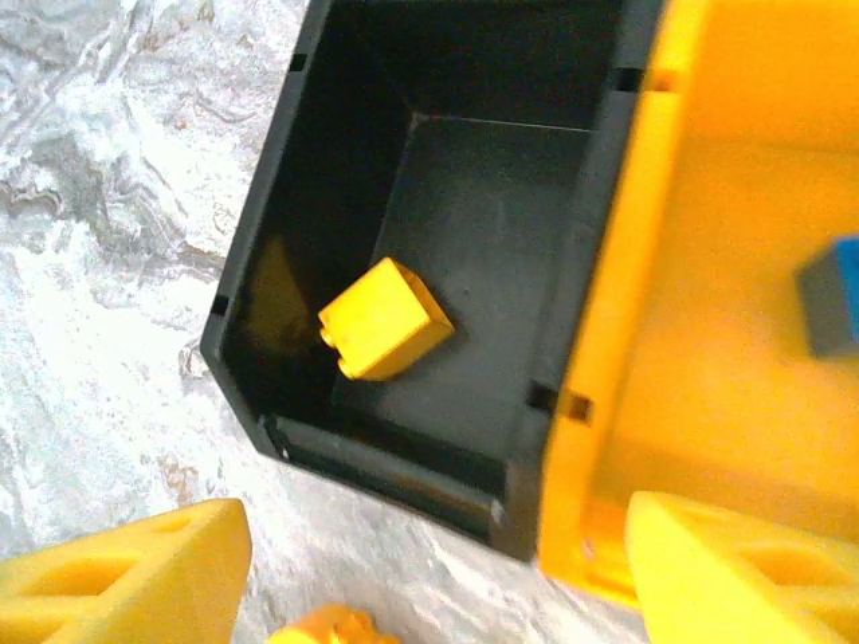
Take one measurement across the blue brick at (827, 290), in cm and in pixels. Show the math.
True span ~ 3.6 cm
Edge pixels: (827, 247), (827, 357)
Apparent span = 357 - 247 = 110 px
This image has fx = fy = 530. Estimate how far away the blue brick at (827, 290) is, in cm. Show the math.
Distance from the camera = focal length * true span / apparent span = 530 * 3.6 / 110 = 17.3 cm
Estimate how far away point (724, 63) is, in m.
0.154
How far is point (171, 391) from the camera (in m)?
0.282
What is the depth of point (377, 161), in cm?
23.1
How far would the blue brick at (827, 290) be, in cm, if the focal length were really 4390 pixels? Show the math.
Distance from the camera = focal length * true span / apparent span = 4390 * 3.6 / 110 = 143.7 cm
